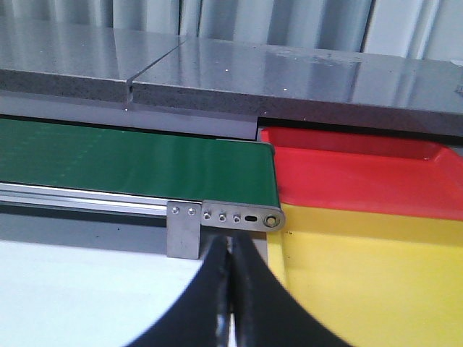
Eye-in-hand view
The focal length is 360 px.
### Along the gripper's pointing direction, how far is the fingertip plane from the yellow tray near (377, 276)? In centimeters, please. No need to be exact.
about 20cm

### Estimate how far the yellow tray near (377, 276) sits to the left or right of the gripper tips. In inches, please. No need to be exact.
6in to the right

